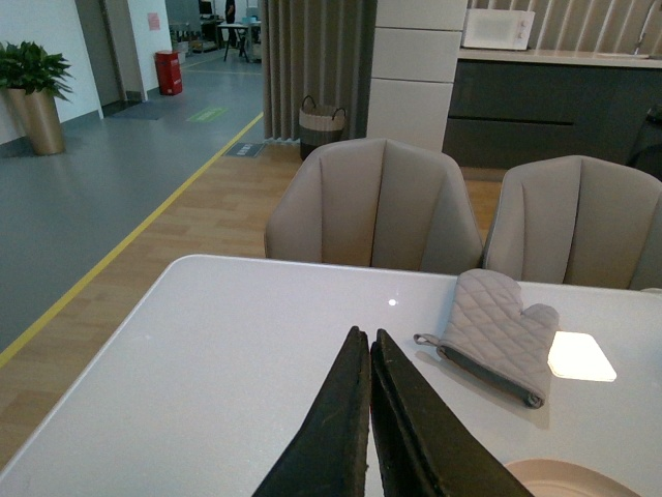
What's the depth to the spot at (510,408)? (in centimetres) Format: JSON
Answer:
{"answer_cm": 50.9}
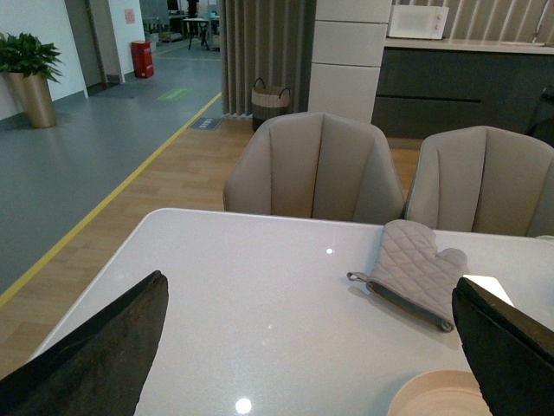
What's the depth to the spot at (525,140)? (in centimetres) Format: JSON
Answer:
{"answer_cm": 84.8}
